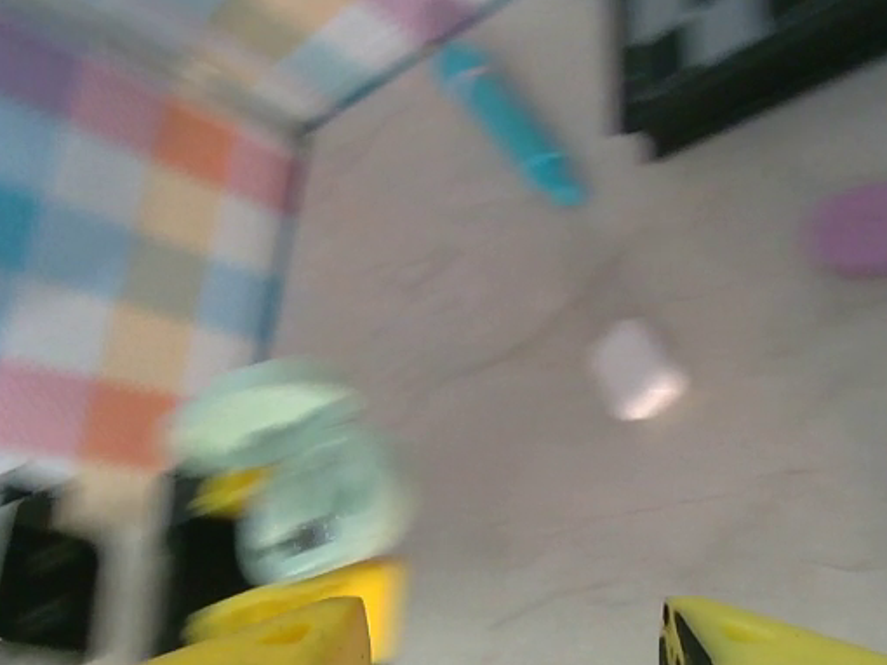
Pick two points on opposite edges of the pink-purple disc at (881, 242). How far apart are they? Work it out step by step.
Actual span ≈ 4.2 cm
Edge pixels: (873, 185), (886, 273)
Apparent span = √((886 − 873)² + (273 − 185)²) = 89 px
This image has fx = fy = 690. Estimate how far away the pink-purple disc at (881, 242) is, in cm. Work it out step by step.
Distance = focal length × actual span / apparent span = 690 × 4.2 / 89 = 32.6 cm
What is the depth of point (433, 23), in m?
0.705
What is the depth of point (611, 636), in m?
0.392
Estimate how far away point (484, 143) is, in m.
0.591
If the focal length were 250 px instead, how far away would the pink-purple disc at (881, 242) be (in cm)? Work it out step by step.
Distance = focal length × actual span / apparent span = 250 × 4.2 / 89 = 11.8 cm
